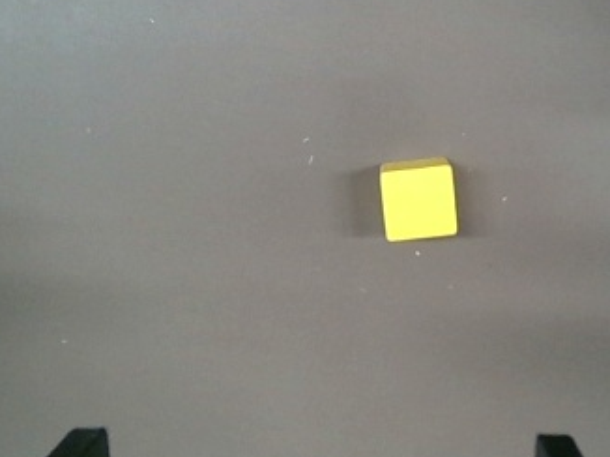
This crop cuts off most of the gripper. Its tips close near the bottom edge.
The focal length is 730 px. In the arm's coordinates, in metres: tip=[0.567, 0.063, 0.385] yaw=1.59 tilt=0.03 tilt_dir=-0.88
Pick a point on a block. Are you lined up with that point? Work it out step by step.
Block: pixel (420, 203)
Spot straight below the gripper: (371, 196)
Error right in the picture ≈ 0.035 m
Error up in the picture ≈ 0.002 m
Picture right, in the arm's axes = (cos(yaw), sin(yaw)) = (cos(1.59), sin(1.59)) = (-0.019, 1.000)
Picture up, in the arm's axes = (-sin(yaw), cos(yaw)) = (-1.000, -0.019)
Move = error right * picture right + error up * picture up = 0.035 * (-0.019, 1.000) + 0.002 * (-1.000, -0.019) = (-0.003, 0.035) m
New position = tip + move = (0.567, 0.063) + (-0.003, 0.035) = (0.564, 0.098) m
Length of the move = sqrt((-0.003)^2 + 0.035^2) = 0.035 m
Lined up (within 0.02 m)? 0.035 >= 0.02, so no
